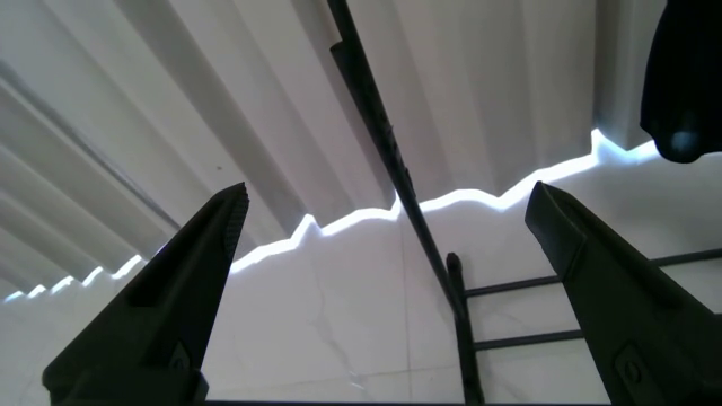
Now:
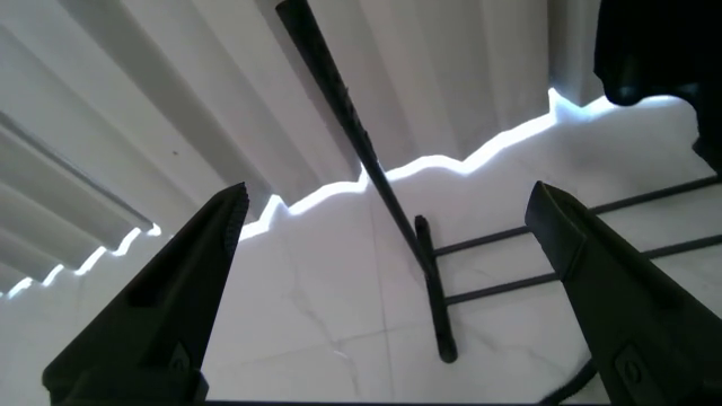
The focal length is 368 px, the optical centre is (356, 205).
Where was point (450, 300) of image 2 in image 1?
[480, 346]
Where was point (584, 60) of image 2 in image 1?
[632, 106]
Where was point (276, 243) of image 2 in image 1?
[305, 264]
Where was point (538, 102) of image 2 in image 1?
[580, 141]
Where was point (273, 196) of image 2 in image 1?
[307, 216]
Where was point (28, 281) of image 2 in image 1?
[70, 279]
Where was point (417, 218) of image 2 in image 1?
[450, 255]
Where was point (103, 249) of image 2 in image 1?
[138, 258]
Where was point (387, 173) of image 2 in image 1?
[421, 202]
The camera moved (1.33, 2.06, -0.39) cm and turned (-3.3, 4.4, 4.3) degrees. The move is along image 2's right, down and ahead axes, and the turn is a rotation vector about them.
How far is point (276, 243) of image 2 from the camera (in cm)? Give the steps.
In image 1: (305, 264)
Lens distortion: small
Corrected for the turn = (305, 264) rotated by (3.3, -4.4, -4.3) degrees = (280, 248)
Disparity in y = 248 - 243 = 5 px, too small to triangulate
Depth by eye: about 116.2 cm
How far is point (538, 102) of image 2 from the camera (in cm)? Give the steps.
In image 1: (580, 141)
Lens distortion: small
Corrected for the turn = (580, 141) rotated by (3.3, -4.4, -4.3) degrees = (540, 107)
Disparity in y = 107 - 102 = 5 px, too small to triangulate
Depth by eye: about 95.5 cm
